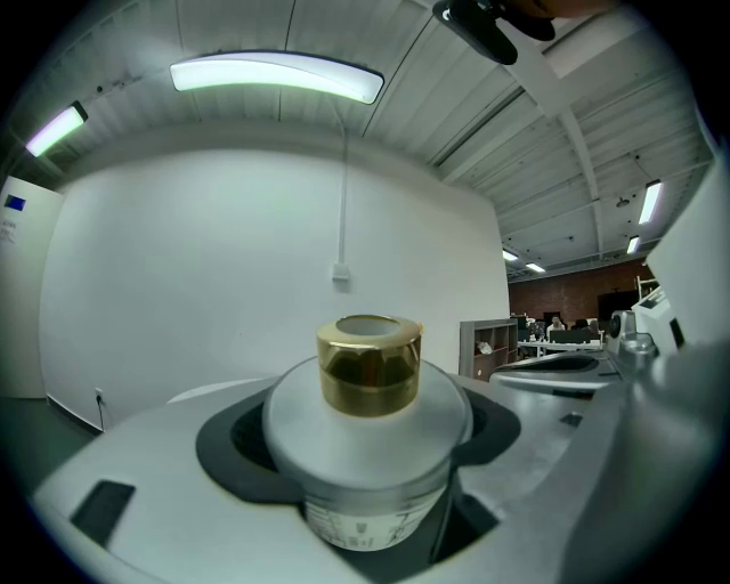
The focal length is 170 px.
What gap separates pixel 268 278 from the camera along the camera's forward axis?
2.817ft

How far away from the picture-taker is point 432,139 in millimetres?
1204

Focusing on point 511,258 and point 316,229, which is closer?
point 316,229

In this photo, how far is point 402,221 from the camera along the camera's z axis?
1222 millimetres

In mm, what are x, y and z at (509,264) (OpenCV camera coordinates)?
(4142, -807, 4137)

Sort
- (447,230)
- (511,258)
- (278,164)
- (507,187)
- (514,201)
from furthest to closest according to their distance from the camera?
(511,258)
(514,201)
(507,187)
(447,230)
(278,164)

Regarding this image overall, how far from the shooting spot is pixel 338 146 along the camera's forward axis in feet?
3.606

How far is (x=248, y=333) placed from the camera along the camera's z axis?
0.791m

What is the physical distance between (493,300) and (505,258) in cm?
270.1

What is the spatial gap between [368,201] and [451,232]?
2.635 feet

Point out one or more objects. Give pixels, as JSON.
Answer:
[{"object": "small bottle", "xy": [367, 457]}, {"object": "gold cap", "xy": [370, 364]}]

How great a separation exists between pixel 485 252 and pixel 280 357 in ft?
6.712

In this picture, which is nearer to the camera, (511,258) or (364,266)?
(364,266)

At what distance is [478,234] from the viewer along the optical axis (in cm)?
159.7

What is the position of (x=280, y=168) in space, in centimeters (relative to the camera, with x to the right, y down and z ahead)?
(-57.3, -82.0, 92.6)

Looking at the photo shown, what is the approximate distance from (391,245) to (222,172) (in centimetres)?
124.7

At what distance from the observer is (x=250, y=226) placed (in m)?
0.841

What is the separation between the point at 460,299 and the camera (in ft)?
4.474
